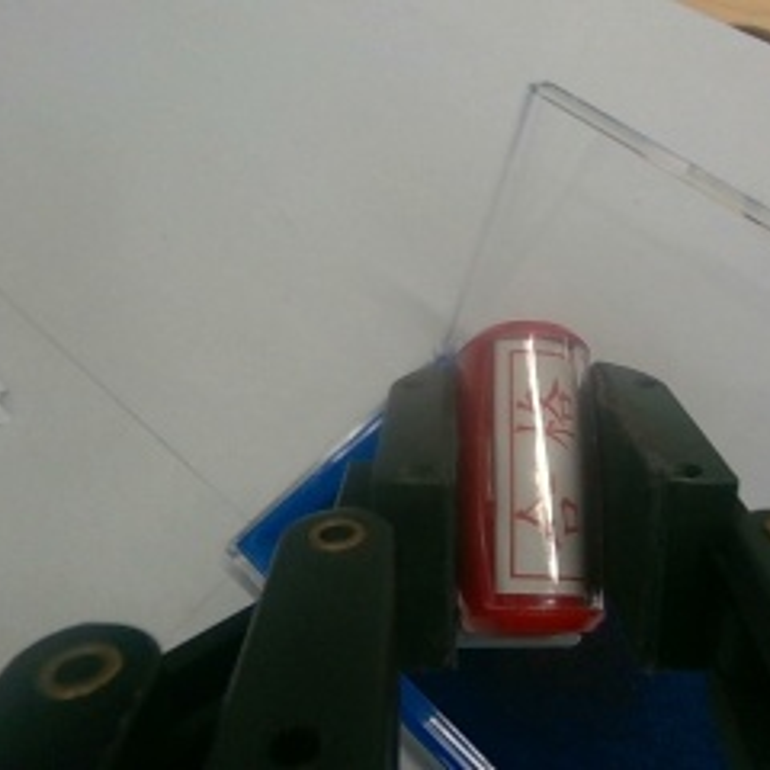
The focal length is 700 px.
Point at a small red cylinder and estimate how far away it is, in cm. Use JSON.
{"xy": [530, 598], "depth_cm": 8.9}
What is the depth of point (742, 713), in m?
0.070
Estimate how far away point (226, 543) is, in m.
0.199
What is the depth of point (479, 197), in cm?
26.4
